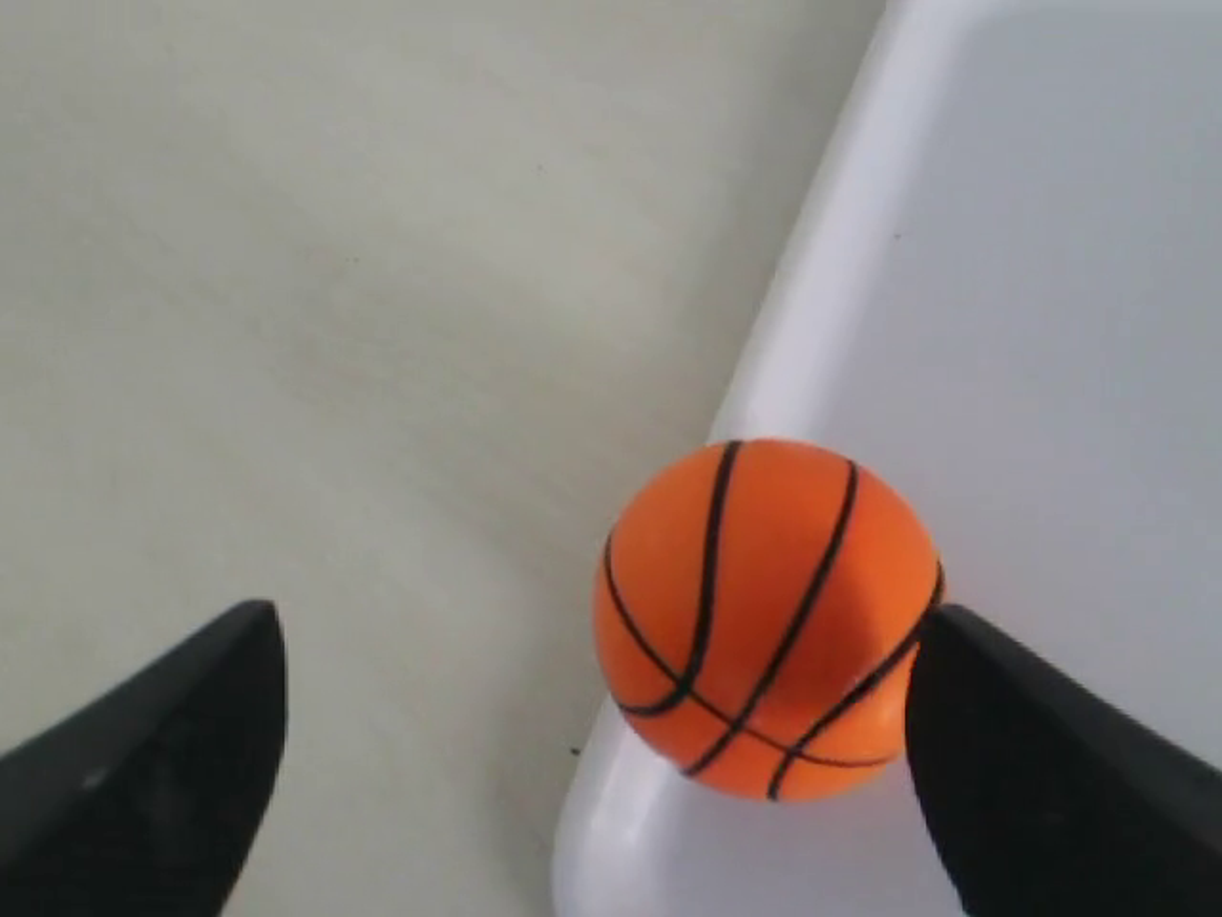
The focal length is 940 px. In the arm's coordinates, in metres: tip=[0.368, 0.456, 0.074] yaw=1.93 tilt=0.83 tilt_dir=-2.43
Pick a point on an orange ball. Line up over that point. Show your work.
Orange ball: pixel (764, 612)
Where the gripper would land: (649, 690)
Gap right in the picture ≈ 0.019 m
Gap up in the picture ≈ 0.010 m
Picture right, in the arm's axes = (cos(yaw), sin(yaw)) = (cos(1.93), sin(1.93)) = (-0.352, 0.936)
Picture up, in the arm's axes = (-sin(yaw), cos(yaw)) = (-0.936, -0.352)
Move = gap right × picture right + gap up × picture up = 0.019 × (-0.352, 0.936) + 0.010 × (-0.936, -0.352) = (-0.016, 0.014) m
Goal = tip + move = (0.368, 0.456) + (-0.016, 0.014) = (0.352, 0.470) m
Length of the move = √((-0.016)² + 0.014²) = 0.021 m
Already lined up (within 0.02 m)? 0.021 ≥ 0.02, so no
